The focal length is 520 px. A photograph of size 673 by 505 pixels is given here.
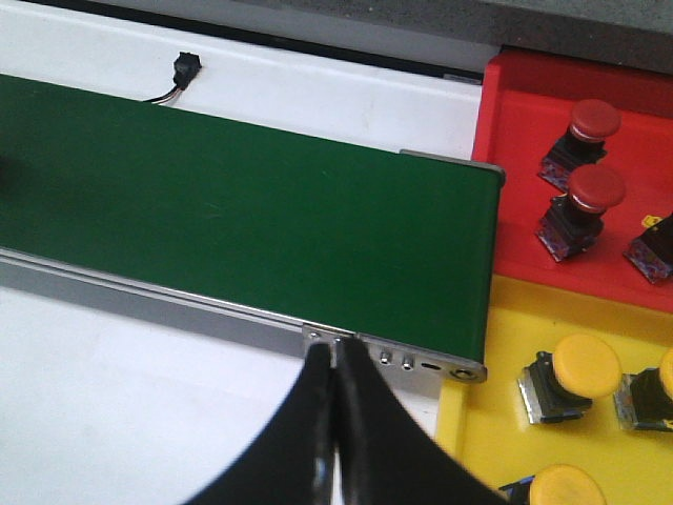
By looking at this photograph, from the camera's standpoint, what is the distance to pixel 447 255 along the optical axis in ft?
1.12

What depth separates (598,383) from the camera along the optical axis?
288 mm

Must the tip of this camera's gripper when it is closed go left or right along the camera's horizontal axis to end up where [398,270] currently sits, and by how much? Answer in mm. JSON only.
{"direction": "right", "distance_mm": 39}

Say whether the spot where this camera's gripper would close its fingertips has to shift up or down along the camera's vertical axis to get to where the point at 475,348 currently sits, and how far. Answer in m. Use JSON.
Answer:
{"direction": "down", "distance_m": 0.032}

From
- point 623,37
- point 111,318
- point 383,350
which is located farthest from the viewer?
point 623,37

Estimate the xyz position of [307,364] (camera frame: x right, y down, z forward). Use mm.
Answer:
(-5, 24, 100)

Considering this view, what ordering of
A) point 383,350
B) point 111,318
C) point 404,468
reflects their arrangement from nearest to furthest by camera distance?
point 404,468
point 383,350
point 111,318

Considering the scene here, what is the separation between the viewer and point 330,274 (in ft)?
1.09

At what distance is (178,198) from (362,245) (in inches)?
5.25

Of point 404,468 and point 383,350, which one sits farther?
point 383,350

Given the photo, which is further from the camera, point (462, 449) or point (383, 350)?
point (462, 449)

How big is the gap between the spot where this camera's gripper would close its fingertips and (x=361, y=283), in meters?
0.21

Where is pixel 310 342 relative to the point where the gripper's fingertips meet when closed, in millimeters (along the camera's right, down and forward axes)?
(-17, 33, 212)

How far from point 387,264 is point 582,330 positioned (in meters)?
0.16

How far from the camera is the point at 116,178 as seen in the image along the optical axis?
372mm

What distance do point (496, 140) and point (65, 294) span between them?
392mm

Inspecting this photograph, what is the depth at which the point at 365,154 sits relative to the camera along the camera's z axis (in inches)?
15.18

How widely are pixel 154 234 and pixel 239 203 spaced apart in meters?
0.06

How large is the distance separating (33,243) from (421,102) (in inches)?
14.22

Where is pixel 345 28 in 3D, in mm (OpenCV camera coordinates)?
(12, -213, 524)

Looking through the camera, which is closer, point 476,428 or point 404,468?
point 404,468

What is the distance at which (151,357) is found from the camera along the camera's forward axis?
1.237ft

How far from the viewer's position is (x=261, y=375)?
1.216 ft

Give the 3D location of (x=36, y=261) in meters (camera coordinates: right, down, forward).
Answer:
(-0.192, 0.014, 0.339)

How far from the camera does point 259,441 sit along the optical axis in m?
0.07

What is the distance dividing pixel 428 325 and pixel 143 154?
9.42 inches

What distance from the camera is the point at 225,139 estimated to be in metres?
0.39
